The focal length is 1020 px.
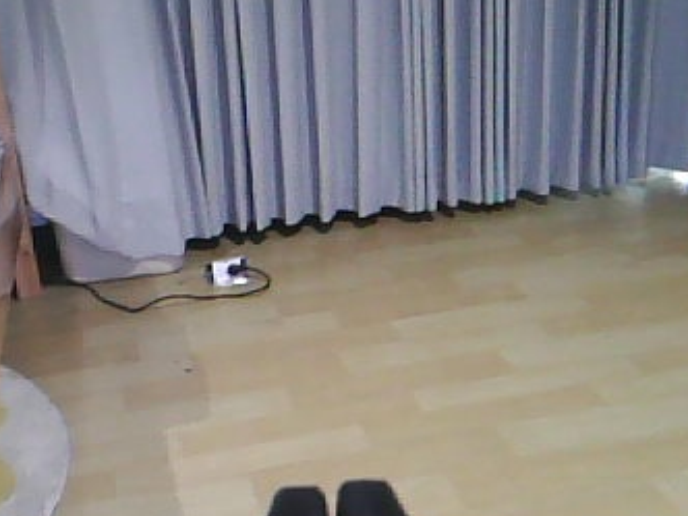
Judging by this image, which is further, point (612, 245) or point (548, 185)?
point (548, 185)

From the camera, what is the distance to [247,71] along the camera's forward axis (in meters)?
2.868

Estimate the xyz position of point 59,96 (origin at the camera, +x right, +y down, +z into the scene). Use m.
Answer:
(-0.730, -0.415, 2.654)

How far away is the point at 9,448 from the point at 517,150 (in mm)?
1821

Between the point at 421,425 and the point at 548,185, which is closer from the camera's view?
the point at 421,425

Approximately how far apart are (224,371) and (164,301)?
474 mm

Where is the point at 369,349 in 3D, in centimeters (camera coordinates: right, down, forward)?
(6.0, 20.7, 232.0)

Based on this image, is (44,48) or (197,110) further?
(197,110)

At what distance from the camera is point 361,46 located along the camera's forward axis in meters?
2.952

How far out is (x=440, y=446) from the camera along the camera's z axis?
75.53 inches

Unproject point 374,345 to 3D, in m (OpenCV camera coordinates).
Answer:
(0.070, 0.199, 2.344)

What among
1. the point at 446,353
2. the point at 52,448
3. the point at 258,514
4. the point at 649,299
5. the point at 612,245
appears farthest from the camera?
the point at 612,245

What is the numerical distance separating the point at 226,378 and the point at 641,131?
66.33 inches

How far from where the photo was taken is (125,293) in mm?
2721

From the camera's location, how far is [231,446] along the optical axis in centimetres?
195.4

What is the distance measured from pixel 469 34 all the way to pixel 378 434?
1471 millimetres

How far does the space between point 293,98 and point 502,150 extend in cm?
65.8

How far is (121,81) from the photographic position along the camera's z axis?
2.703m

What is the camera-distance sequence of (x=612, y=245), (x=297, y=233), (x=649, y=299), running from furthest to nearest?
(x=297, y=233) > (x=612, y=245) > (x=649, y=299)

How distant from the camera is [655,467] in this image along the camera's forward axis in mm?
1815

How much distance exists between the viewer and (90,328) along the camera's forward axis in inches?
99.18

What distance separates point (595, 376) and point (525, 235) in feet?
2.897

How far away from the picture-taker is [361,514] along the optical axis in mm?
107
